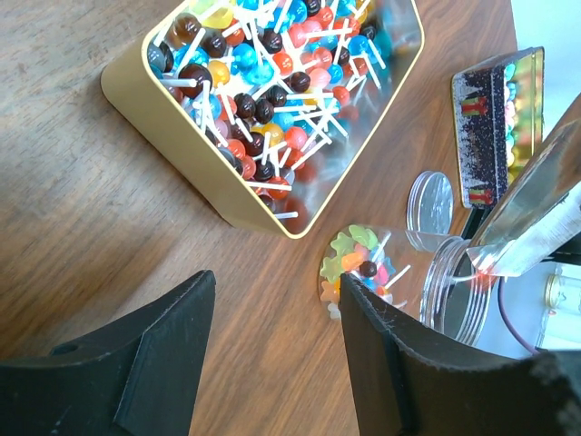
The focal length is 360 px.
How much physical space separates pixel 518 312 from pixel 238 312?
658mm

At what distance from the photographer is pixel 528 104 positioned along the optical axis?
0.509 meters

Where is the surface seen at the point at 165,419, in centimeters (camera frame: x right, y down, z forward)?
(-3.4, 5.1, 9.0)

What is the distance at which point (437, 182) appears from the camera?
0.381 metres

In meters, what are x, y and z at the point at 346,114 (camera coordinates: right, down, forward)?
(0.035, -0.074, 0.246)

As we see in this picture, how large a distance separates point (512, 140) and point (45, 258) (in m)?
0.604

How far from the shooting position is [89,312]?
0.165m

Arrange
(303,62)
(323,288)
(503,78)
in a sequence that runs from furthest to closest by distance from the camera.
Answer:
(503,78), (323,288), (303,62)

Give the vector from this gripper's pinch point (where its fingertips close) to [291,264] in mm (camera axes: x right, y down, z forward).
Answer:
(5, 7, 106)

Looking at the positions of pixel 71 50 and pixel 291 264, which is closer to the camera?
pixel 71 50

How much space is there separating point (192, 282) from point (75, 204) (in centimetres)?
7.6

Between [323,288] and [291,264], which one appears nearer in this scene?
[291,264]

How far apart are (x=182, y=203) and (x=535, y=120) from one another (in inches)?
21.24

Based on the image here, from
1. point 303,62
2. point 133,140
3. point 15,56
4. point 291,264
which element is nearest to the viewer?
point 15,56

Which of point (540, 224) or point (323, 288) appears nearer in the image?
point (540, 224)

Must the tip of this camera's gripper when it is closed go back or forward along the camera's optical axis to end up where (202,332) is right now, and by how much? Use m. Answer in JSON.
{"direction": "back", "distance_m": 0.021}

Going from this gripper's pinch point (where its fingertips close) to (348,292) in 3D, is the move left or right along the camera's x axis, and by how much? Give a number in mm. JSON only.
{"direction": "right", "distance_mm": 26}

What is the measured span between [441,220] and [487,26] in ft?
0.932

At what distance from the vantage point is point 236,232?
219mm

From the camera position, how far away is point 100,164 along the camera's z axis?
6.39 inches

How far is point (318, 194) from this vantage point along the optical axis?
0.669 feet

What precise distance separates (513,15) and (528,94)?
0.461 ft

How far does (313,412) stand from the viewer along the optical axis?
0.289m

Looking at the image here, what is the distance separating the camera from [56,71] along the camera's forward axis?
147mm

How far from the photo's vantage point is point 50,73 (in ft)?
0.478

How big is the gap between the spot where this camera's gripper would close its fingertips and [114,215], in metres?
0.086

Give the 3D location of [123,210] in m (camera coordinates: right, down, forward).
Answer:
(-0.084, -0.005, 0.171)
